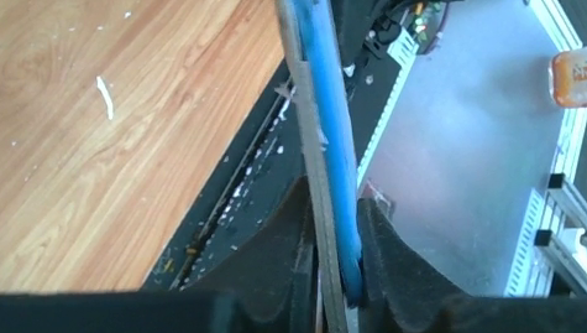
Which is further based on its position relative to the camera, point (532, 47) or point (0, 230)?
point (532, 47)

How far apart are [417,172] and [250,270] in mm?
593

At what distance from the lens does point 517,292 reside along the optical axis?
31.12 inches

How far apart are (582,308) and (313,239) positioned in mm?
79

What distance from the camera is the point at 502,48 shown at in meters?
0.810

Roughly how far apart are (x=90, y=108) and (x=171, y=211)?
0.105 m

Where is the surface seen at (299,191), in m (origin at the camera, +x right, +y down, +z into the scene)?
(0.002, 0.006, 0.140)

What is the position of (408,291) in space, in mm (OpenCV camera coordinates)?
(17, 19, 80)

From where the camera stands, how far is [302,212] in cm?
12.2

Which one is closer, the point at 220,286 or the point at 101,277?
the point at 220,286

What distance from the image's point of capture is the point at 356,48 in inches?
6.44

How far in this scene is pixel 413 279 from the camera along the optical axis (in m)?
0.085

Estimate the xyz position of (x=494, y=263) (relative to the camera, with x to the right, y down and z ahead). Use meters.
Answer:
(0.292, 0.140, 0.758)

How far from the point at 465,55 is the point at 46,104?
0.559m

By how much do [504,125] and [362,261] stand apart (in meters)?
0.768

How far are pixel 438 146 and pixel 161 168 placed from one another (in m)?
0.381

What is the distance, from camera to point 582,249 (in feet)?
2.987

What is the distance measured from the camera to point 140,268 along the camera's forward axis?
443 mm

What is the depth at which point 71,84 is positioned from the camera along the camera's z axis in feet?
1.362

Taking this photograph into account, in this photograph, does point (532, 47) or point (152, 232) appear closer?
point (152, 232)

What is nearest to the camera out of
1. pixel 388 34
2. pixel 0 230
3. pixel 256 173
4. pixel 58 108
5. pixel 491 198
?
pixel 0 230

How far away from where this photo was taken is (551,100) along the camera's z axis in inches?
35.61

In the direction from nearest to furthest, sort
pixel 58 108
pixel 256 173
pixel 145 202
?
pixel 58 108 → pixel 145 202 → pixel 256 173
